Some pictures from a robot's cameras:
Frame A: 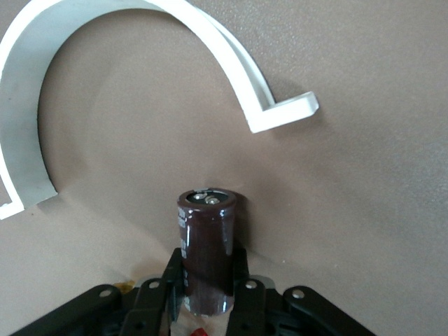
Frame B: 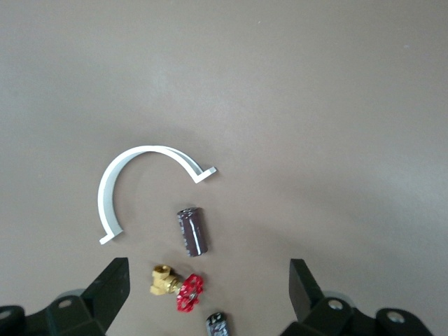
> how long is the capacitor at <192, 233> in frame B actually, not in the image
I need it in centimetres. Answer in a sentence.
I'd put the capacitor at <192, 233> in frame B at 6.4 centimeters.
